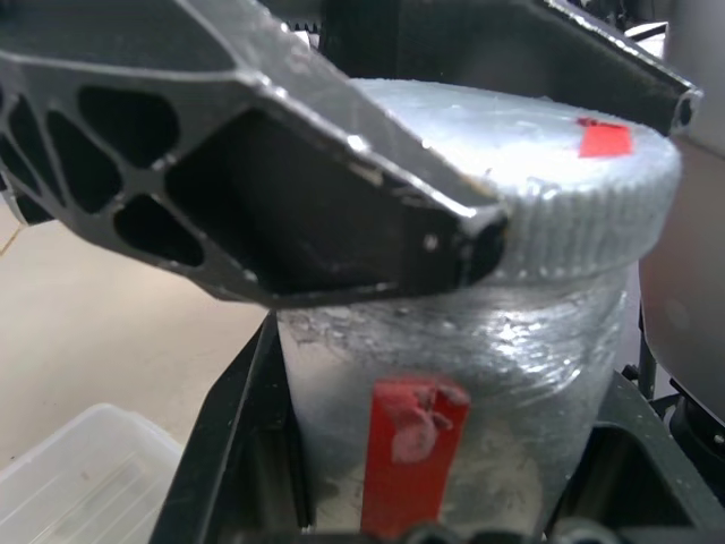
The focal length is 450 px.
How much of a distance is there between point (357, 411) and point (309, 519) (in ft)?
0.082

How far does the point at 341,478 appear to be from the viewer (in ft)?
0.197

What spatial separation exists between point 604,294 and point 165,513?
60mm

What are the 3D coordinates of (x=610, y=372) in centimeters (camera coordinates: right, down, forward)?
(3.3, 1.3, 5.9)

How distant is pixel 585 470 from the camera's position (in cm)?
6.3

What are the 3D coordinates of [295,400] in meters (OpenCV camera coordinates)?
(-0.009, 0.017, 0.061)

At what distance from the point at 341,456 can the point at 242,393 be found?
1.7 centimetres

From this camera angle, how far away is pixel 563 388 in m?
0.055

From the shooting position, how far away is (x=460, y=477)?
2.26 inches

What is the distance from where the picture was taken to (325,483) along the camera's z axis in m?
0.062

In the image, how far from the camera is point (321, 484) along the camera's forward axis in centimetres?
6.3

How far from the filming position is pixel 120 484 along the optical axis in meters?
0.261

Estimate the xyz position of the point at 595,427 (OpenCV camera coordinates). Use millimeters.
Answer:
(32, 21, 61)

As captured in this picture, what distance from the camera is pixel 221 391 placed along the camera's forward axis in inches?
2.55

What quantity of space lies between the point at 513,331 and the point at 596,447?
2.4 centimetres

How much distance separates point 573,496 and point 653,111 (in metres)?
0.055

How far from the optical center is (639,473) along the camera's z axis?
0.190 feet

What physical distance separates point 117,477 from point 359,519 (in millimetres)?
266
